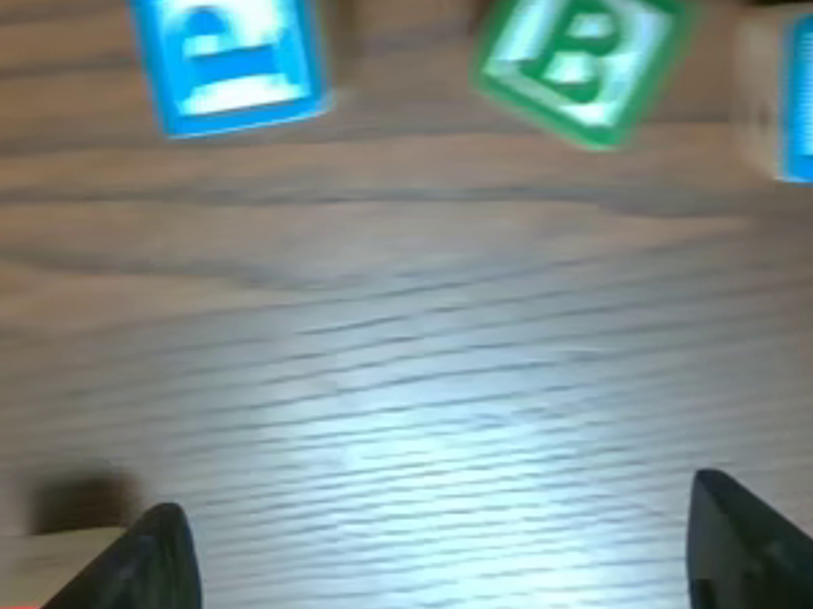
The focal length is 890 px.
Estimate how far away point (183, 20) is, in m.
0.159
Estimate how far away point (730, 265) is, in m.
0.195
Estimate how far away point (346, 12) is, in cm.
18.6
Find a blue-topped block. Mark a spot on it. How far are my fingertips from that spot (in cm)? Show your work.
Where the fingertips would meet: pixel (413, 562), depth ≈ 9.5 cm
Blue-topped block: pixel (227, 28), depth ≈ 15.9 cm
Ahead = object depth − fingertip depth = 15.9 − 9.5 = 6.4 cm
Right of the fingertips ≈ -3.4 cm
Down from the fingertips ≈ -7.3 cm
Total distance = √(ahead² + right² + down²) = √(6.4² + (-3.4)² + (-7.3)²) = 10.3 cm
